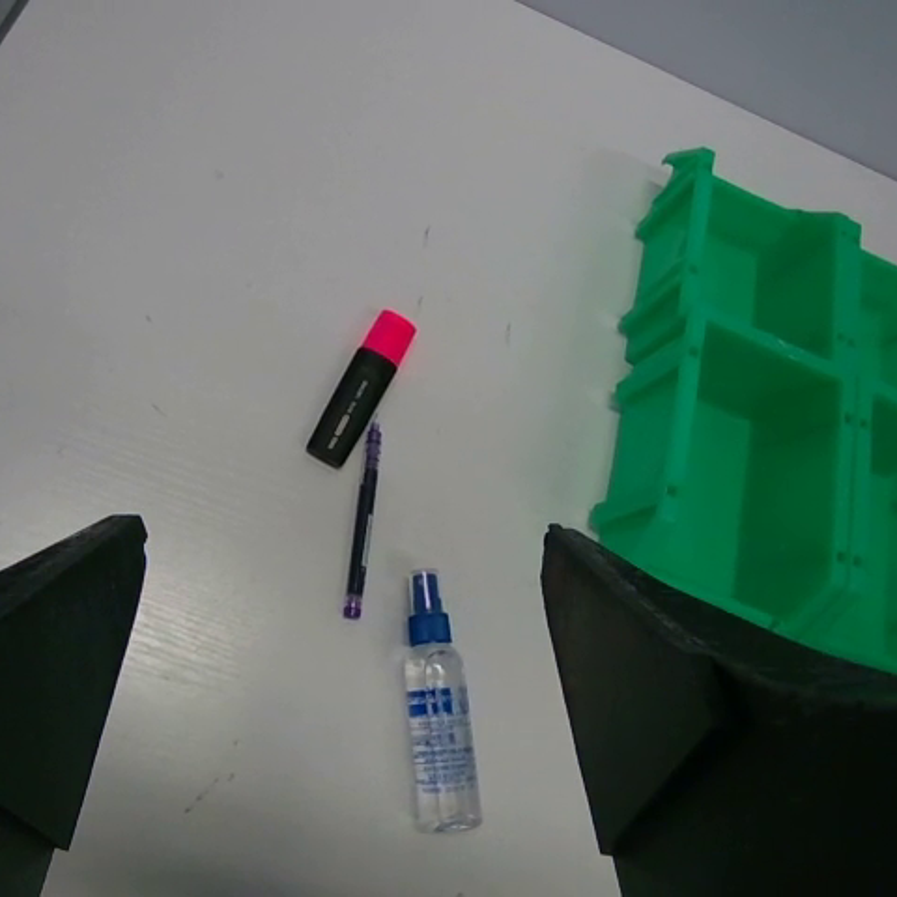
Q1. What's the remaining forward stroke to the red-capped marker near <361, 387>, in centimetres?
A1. 22.2 cm

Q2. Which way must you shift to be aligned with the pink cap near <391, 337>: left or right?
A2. Right

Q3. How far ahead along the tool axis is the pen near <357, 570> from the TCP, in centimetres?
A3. 12.6 cm

